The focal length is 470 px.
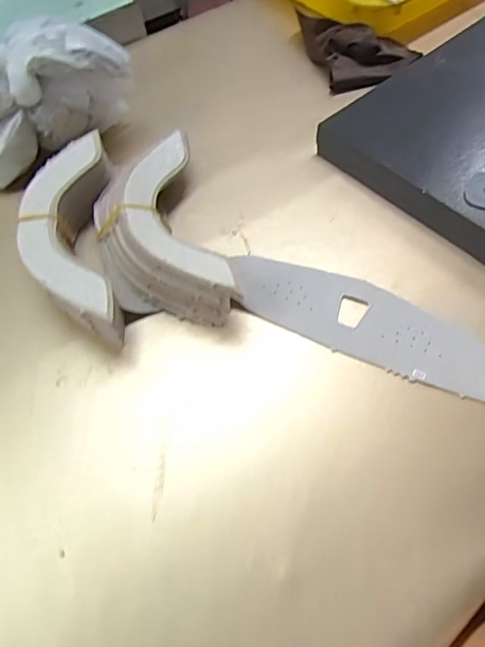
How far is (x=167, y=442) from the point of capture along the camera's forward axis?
0.268m

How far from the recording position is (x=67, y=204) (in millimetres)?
325

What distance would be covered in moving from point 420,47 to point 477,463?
407 mm

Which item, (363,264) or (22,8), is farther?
(22,8)

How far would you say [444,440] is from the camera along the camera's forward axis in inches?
10.42

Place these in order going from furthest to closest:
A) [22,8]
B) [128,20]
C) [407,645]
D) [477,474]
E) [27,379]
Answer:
1. [22,8]
2. [128,20]
3. [27,379]
4. [477,474]
5. [407,645]

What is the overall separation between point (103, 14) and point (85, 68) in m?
0.160

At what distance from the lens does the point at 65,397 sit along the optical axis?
0.916 feet

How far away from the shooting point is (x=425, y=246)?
33.6 cm

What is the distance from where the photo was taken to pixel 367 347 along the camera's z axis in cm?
29.1

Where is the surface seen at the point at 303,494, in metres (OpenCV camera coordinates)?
(0.034, 0.095, 0.257)

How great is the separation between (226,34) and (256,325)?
34.8 cm

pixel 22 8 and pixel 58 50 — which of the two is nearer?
pixel 58 50

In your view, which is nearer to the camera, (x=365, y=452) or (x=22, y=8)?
(x=365, y=452)

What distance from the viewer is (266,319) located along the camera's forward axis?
305mm

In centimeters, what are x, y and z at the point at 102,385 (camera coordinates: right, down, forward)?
(-8.4, 3.7, 28.2)

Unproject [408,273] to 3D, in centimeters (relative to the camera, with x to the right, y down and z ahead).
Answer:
(11.5, -3.5, 32.1)

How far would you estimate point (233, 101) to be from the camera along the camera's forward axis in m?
0.439

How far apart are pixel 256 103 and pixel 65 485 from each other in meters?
0.356

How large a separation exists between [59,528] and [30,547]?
16 mm

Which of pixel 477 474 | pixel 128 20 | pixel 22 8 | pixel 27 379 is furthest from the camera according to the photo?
pixel 22 8

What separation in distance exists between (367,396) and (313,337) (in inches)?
1.95

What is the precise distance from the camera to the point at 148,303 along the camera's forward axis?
1.015 ft
